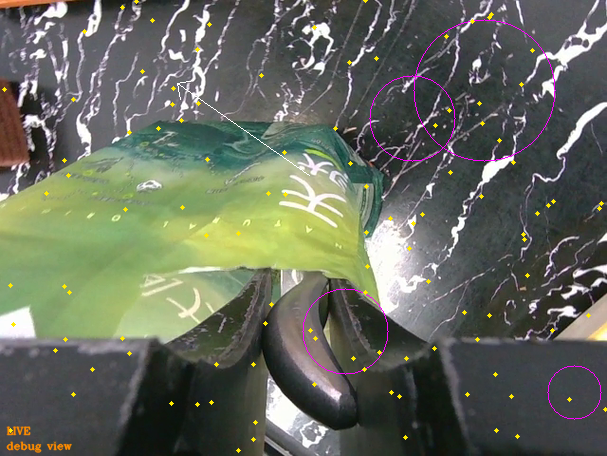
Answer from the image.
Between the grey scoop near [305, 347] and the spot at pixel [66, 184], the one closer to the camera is the grey scoop near [305, 347].
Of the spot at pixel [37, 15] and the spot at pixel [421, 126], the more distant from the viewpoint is the spot at pixel [37, 15].
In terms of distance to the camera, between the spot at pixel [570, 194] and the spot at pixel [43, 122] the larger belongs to the spot at pixel [43, 122].
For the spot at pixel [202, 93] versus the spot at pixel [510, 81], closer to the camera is the spot at pixel [510, 81].
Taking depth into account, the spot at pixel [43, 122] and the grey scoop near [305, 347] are 19.8 inches apart.
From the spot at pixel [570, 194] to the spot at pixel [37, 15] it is 22.5 inches.
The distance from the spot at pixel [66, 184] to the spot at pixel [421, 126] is 10.5 inches.
